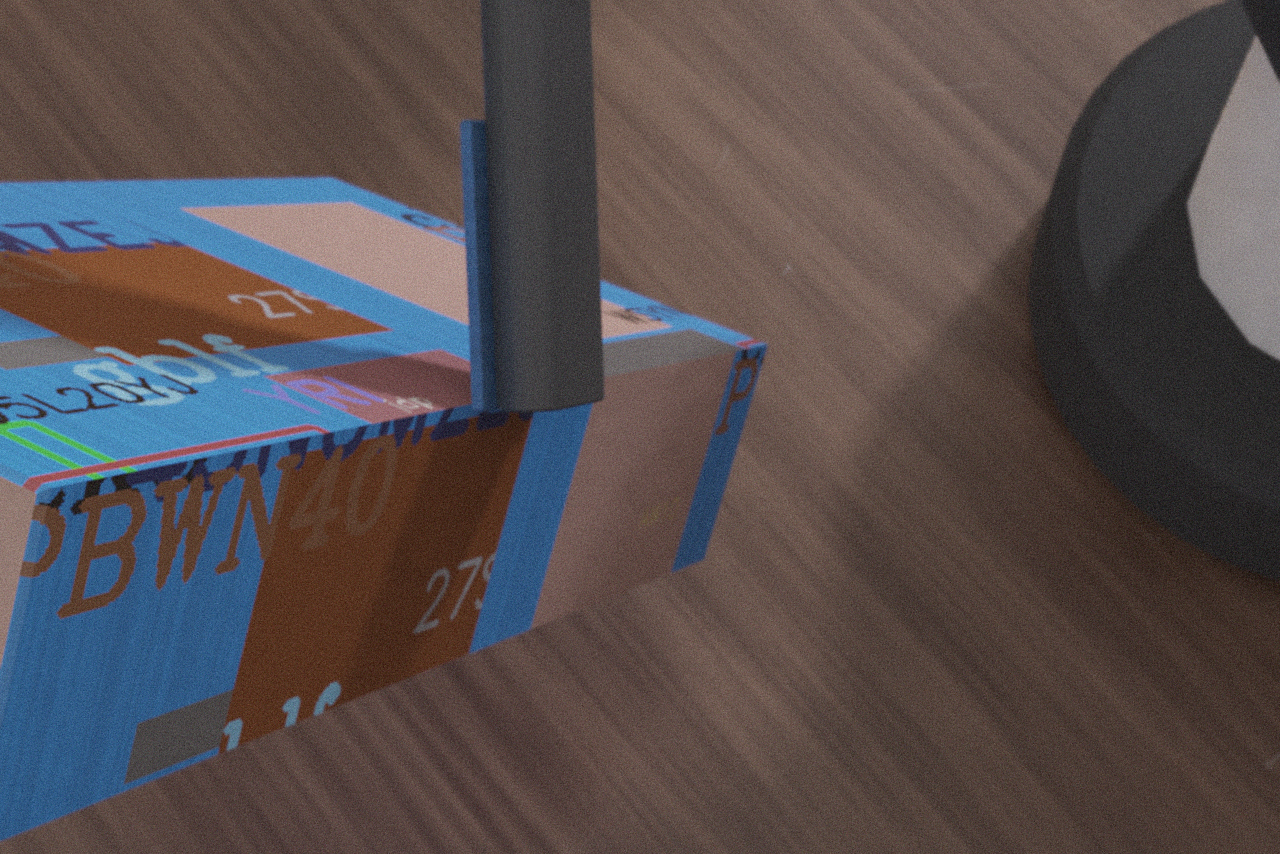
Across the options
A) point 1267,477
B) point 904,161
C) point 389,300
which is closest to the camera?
point 389,300

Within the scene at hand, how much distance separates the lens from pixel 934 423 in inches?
16.08

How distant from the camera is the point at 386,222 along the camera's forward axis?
34.5cm

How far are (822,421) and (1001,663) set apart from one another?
0.192 ft

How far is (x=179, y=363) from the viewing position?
238mm

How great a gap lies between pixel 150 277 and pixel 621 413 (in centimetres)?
6.7

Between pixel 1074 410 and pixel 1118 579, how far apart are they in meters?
0.033

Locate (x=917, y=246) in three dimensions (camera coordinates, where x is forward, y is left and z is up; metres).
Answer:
(0.425, -0.056, 0.036)

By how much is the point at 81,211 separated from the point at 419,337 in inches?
2.15

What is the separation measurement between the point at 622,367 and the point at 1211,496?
133 mm

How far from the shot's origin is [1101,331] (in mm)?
379

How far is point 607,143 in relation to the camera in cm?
43.7

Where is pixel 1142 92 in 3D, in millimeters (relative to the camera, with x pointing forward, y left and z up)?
(399, -95, 63)

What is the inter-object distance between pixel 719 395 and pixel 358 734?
105 millimetres

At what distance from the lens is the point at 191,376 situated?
234mm

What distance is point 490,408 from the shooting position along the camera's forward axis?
25.6 centimetres

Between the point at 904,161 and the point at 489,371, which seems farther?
the point at 904,161

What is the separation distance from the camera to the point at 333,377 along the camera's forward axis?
0.818 feet

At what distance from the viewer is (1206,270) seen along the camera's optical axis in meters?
0.379

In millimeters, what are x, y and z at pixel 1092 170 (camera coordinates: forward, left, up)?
(392, -84, 48)

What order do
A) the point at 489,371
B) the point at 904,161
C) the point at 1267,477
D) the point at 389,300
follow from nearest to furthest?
the point at 489,371 < the point at 389,300 < the point at 1267,477 < the point at 904,161

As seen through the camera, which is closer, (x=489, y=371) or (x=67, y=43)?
(x=489, y=371)

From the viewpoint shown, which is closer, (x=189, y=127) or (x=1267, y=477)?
(x=1267, y=477)
